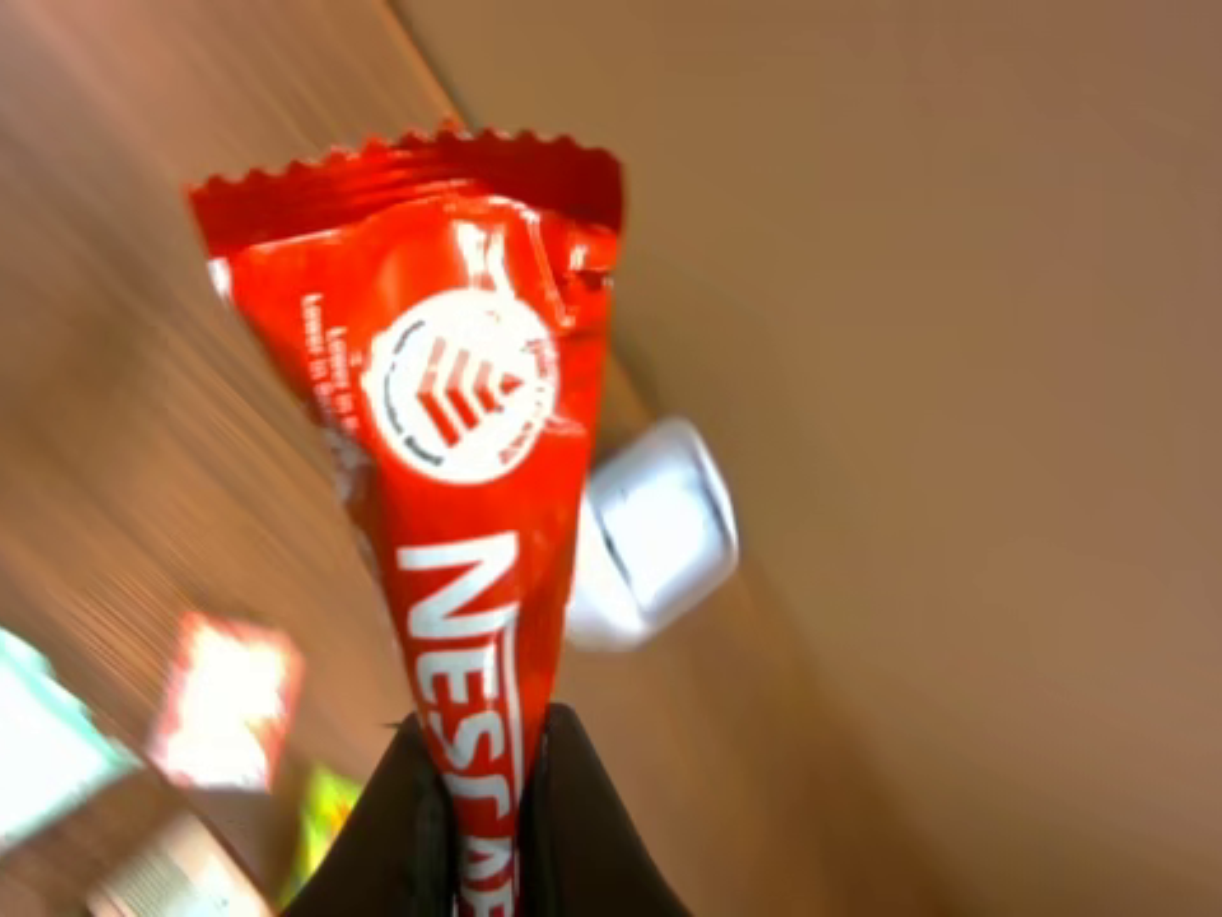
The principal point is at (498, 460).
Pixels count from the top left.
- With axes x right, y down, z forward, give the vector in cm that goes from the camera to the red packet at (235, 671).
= [-14.2, 11.5, 44.7]
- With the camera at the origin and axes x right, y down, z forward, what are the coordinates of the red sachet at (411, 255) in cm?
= [-0.7, -1.6, 6.5]
